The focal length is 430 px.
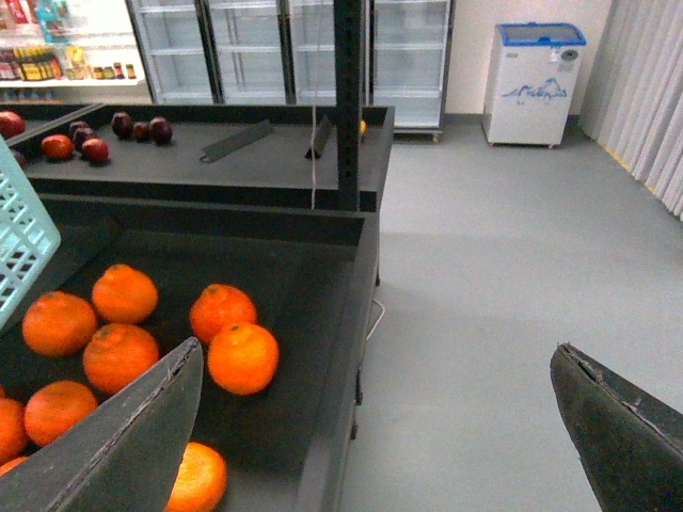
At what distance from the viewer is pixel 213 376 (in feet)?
1.855

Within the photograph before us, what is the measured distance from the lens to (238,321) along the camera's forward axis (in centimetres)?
63.3

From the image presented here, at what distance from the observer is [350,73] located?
2.510 ft

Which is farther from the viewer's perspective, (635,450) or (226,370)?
(226,370)

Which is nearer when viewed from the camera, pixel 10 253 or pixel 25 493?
pixel 25 493

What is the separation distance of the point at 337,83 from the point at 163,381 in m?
0.779

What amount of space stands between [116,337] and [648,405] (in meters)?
0.629

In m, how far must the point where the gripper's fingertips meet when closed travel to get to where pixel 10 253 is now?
0.487

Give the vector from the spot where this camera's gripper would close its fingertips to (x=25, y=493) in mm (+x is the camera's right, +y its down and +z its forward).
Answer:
(-51, 9, -42)

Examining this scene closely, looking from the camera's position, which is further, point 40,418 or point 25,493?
point 40,418

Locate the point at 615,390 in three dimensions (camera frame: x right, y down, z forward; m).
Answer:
(0.052, 0.025, 0.080)

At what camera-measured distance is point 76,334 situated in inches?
25.00

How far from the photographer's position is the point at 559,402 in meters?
0.096

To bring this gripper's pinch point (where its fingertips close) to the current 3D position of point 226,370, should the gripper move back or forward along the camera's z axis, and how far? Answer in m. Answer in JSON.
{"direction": "forward", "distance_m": 0.448}

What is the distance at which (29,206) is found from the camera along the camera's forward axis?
0.461 meters

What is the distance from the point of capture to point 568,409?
0.302ft

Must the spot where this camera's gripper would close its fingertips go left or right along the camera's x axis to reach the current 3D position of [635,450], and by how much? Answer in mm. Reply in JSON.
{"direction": "right", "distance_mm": 44}

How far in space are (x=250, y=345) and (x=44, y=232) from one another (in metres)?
0.277

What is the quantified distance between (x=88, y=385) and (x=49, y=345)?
0.302 ft

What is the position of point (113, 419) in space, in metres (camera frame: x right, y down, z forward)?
(-0.039, 0.027, 0.071)

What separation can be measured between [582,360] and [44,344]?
0.728 metres

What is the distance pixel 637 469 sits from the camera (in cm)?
7.4

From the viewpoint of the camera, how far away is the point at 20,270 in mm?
477

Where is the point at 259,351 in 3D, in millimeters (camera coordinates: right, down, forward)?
(-109, 120, 565)

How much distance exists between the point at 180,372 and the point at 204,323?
576 mm
